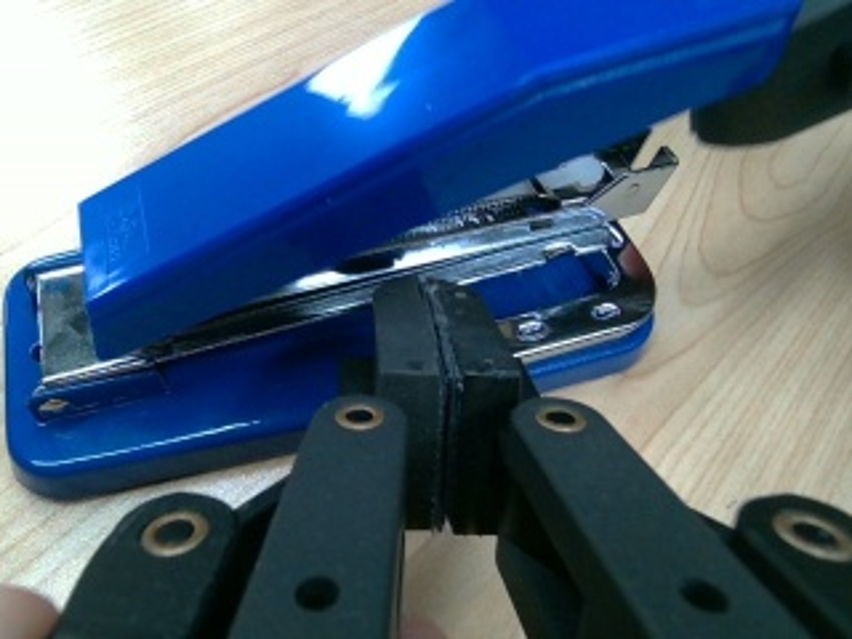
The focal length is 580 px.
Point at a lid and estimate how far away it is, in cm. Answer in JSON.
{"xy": [499, 86], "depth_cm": 7.6}
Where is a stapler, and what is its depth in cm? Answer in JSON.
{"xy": [416, 166], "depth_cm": 7.9}
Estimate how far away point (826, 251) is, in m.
0.161
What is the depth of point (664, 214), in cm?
16.2
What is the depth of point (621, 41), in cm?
7.6
